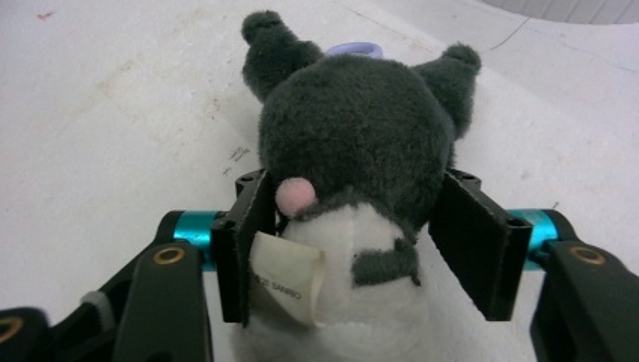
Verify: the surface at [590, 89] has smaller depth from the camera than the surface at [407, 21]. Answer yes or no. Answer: yes
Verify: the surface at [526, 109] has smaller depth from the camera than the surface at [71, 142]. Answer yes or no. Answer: yes
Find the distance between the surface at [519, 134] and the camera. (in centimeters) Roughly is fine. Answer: 13 centimeters.
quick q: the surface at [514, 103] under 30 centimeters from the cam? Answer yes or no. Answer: yes
